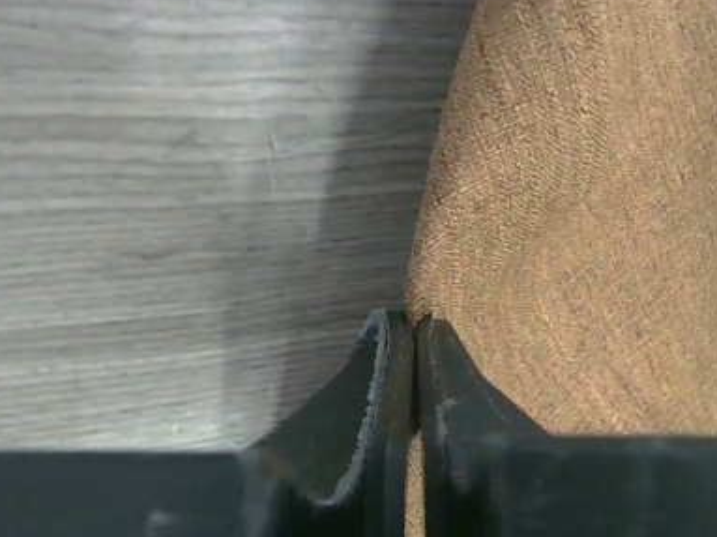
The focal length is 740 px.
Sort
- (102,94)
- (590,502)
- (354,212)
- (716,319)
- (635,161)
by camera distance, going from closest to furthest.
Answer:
(590,502), (102,94), (354,212), (635,161), (716,319)

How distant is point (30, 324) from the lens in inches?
6.55

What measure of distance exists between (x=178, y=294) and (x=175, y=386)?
0.022 m

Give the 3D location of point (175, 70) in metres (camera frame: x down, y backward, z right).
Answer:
(-0.044, -0.166, -0.040)

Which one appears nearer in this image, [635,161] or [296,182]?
[296,182]

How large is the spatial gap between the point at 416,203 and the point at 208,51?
0.205ft

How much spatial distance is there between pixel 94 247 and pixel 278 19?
0.217 ft

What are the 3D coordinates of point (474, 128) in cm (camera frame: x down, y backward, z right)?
(-3.1, -15.9, 2.5)

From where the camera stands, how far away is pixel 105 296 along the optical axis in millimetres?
170

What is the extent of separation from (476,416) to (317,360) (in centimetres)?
10.1

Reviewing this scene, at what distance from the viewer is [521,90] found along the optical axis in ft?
0.538

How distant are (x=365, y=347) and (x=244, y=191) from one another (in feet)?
0.219

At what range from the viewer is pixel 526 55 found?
0.163 m

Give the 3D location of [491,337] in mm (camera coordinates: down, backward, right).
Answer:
(19, -196, 36)

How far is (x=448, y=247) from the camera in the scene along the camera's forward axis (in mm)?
166

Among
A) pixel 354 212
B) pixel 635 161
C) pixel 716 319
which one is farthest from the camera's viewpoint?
pixel 716 319

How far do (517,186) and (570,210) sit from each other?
0.102 ft

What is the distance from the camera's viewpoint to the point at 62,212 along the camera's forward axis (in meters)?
0.164

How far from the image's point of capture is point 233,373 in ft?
0.600

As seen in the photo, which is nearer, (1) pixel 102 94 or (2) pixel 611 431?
(1) pixel 102 94

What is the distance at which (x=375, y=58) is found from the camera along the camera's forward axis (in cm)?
17.9

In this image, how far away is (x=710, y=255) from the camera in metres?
0.225

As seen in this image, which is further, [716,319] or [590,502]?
[716,319]
